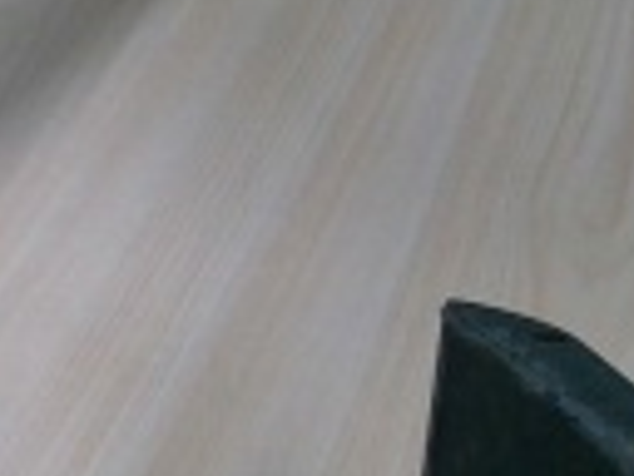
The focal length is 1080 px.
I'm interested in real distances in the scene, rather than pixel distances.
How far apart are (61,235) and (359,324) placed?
6.9 centimetres

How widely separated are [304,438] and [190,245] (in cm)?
5.6

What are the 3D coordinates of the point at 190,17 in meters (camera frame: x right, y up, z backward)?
(-0.036, 0.061, -0.304)

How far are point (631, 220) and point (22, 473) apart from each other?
5.71 inches

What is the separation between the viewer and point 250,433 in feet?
0.674

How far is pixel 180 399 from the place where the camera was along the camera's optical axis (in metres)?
0.210

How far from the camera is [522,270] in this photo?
0.794 ft

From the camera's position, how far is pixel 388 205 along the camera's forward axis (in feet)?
0.832

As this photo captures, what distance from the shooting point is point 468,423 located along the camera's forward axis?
99mm

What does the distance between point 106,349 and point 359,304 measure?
0.176 ft

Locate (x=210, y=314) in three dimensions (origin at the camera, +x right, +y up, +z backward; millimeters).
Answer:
(-23, -16, -226)

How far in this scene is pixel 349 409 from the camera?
211 millimetres

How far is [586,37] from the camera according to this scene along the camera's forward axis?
30.5 centimetres

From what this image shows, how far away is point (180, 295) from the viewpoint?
0.753 feet

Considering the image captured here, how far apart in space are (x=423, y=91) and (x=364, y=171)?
0.035m

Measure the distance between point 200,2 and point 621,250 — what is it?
0.439 ft

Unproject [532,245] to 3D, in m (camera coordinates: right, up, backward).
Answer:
(0.045, -0.002, -0.248)

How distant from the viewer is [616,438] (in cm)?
8.1
